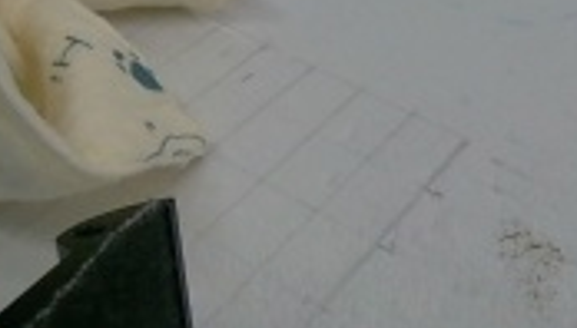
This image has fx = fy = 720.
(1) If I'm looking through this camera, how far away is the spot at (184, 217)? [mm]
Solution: 201
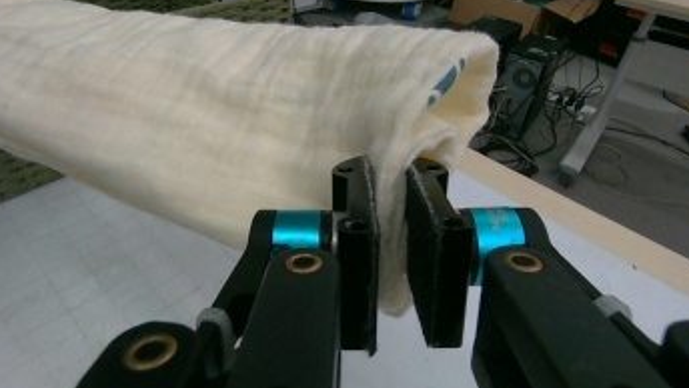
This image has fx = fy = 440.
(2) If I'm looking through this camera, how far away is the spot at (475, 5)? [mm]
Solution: 2410
